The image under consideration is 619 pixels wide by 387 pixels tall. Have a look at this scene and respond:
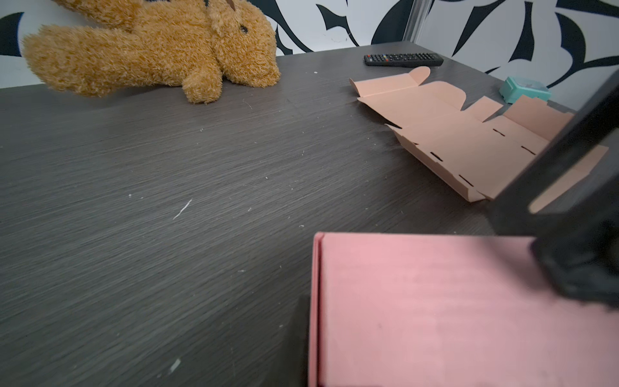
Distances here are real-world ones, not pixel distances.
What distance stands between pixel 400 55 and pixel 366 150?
0.353m

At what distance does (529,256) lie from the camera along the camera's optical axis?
0.070 m

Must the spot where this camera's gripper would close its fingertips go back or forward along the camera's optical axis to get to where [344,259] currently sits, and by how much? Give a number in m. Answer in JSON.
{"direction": "back", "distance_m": 0.024}

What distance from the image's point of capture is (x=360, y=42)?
63.3 centimetres

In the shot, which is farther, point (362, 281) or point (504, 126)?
point (504, 126)

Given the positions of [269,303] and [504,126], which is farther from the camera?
[504,126]

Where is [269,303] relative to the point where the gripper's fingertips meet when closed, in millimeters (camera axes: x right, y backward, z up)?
(-34, -63, -30)

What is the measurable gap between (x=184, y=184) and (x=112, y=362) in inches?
5.40

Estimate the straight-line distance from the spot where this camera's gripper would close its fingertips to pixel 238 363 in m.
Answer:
0.081

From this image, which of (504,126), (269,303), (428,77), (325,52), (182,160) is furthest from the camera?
(325,52)

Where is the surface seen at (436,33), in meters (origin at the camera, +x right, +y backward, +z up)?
(0.357, -0.648, 0.424)

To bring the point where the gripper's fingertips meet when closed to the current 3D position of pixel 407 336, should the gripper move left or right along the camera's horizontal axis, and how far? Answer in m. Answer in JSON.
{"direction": "right", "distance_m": 0.024}

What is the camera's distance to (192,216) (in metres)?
0.199

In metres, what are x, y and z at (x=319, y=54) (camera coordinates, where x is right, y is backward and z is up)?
(0.005, -0.519, 0.290)

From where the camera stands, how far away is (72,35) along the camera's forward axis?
0.240 meters

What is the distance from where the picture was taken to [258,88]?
0.378 m

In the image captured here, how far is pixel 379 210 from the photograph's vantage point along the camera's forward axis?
221mm

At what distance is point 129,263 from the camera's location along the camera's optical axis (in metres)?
0.168

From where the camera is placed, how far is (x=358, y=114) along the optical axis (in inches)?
13.60

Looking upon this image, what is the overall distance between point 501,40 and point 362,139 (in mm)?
526

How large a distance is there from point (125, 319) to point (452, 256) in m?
0.197

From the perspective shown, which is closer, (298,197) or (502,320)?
(502,320)

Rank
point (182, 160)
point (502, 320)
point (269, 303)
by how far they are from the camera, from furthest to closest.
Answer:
point (182, 160), point (269, 303), point (502, 320)

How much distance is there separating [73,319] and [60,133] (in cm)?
23.6

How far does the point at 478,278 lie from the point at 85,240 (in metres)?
0.265

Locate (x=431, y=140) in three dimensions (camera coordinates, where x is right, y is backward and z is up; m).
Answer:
(0.163, -0.309, 0.059)

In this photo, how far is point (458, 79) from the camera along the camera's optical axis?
18.80 inches
